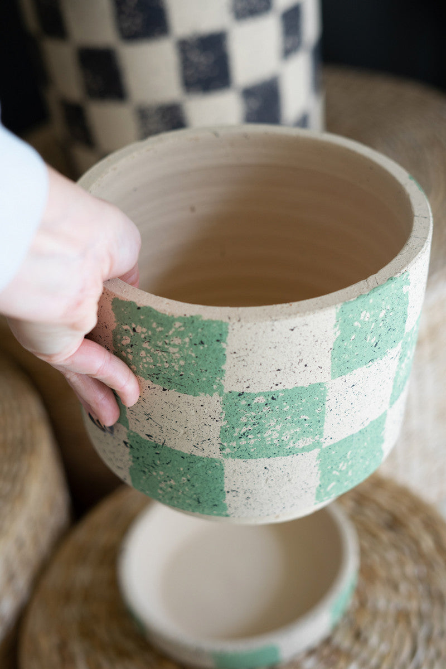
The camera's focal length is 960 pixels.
Operator: Could you tell me whether the green checkered planter located at column 265, row 388 would fit into a gap 100 millimetres wide? True or false?
Robot: false
Operator: For this image, determine the depth of the planter rim located at column 284, row 308. (in mm) A rough figure will do.
Robot: 435 millimetres
Operator: Could you work out the distance between the planter rim located at column 284, row 308 and the green checkered planter located at column 265, row 388? (in mm) A rough figure will do.
Robot: 40 millimetres
Operator: What would the planter rim located at column 284, row 308 measure tip to tip? (in mm) A rough figure will do.
Robot: 175 millimetres
